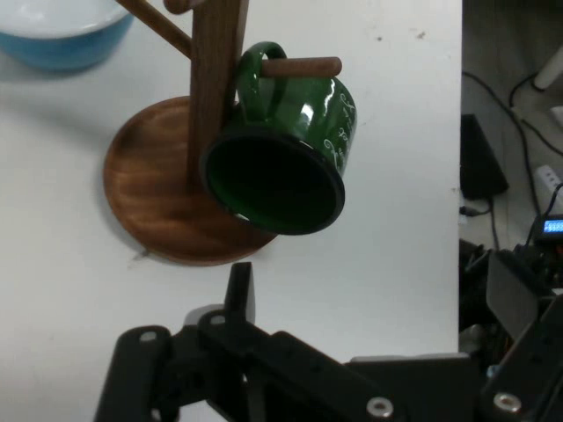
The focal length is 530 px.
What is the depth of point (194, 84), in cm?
31.6
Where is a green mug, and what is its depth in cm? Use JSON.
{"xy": [274, 166], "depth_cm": 40.0}
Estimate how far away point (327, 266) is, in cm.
42.3
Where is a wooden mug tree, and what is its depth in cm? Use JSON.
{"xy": [155, 193], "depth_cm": 41.1}
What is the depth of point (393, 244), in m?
0.444
